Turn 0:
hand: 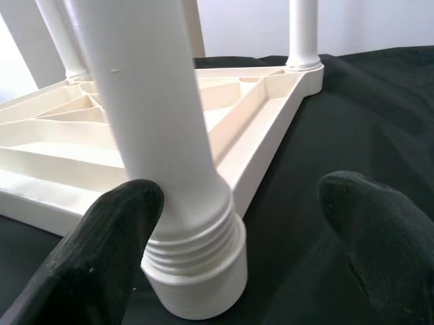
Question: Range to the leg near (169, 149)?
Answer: Approximately 0.10 metres.

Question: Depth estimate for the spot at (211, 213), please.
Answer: Approximately 0.11 metres.

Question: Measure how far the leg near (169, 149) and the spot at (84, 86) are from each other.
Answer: Approximately 0.44 metres.

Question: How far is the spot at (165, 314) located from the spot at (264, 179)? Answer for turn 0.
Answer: Approximately 0.11 metres.

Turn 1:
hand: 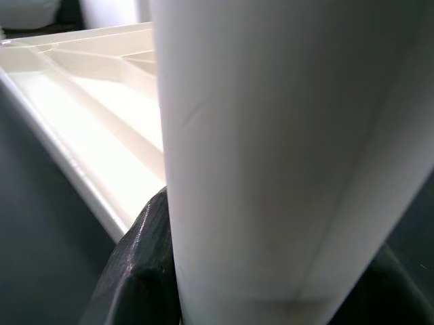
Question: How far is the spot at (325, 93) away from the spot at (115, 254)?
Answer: Approximately 0.05 metres.

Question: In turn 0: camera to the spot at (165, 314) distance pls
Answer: Approximately 0.13 metres.

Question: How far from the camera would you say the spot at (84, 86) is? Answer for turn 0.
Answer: Approximately 0.46 metres.

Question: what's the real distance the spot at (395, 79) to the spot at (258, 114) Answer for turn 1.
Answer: Approximately 0.02 metres.

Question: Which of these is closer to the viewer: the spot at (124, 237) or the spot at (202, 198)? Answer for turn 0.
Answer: The spot at (124, 237).

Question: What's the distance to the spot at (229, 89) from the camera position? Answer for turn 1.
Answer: Approximately 0.05 metres.

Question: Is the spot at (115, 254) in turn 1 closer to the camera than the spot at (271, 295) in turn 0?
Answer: Yes.

